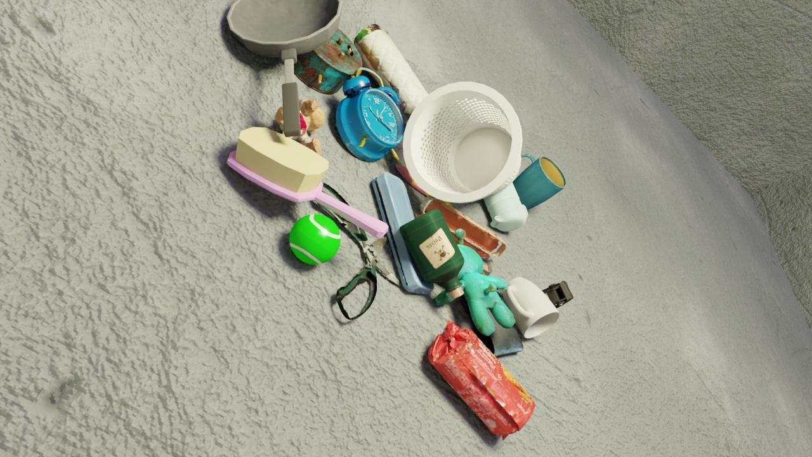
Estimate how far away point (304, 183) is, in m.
0.736
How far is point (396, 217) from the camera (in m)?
0.897
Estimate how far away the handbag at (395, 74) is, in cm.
108.1
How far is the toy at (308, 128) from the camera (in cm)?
86.5
